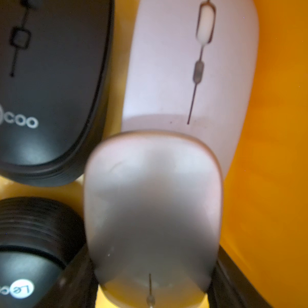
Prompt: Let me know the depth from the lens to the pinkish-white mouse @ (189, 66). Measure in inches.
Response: 2.8 inches

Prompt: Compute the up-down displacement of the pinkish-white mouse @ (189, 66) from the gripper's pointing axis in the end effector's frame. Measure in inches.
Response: up by 3.4 inches

